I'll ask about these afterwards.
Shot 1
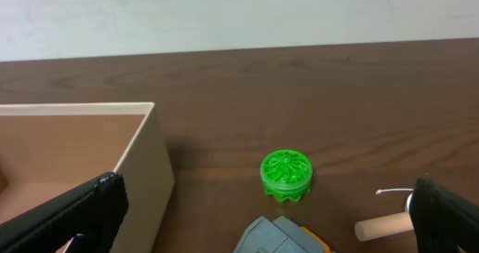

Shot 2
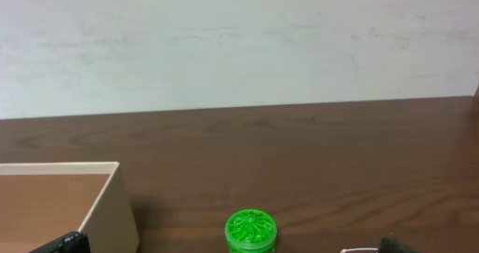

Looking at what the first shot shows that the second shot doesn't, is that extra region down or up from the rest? down
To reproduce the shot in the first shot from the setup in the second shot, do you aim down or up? down
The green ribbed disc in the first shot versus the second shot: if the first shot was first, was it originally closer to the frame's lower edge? no
